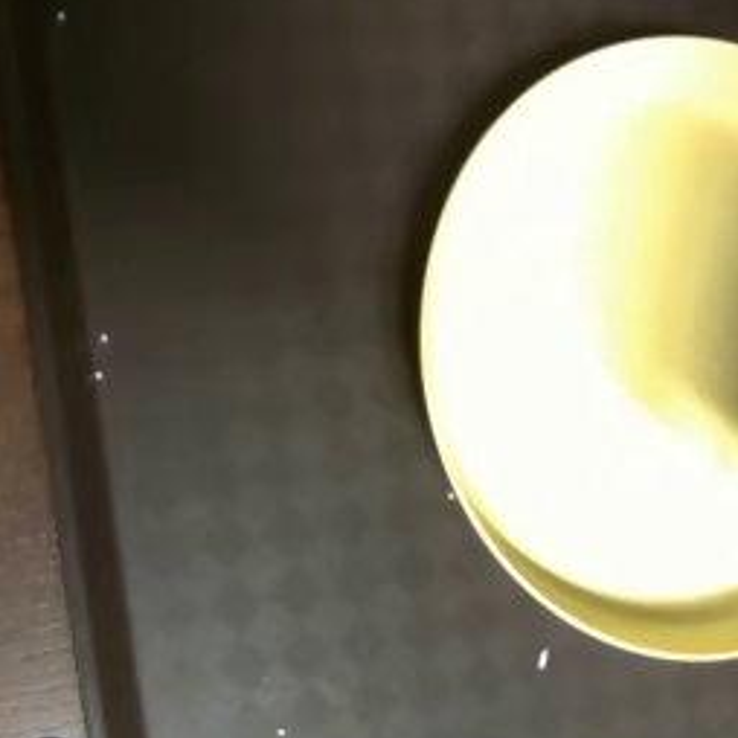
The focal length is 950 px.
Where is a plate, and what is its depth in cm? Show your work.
Location: (687, 321)
Opposite edges: (688, 39), (688, 658)
Span in the image = 658 − 39 = 619 px
Real span ≈ 19.0 cm
Distance from the camera = focal length × real span ÷ span in the image = 950 × 19.0 ÷ 619 = 29.2 cm
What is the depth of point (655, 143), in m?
0.29
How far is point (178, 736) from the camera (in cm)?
25.9
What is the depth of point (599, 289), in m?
0.29
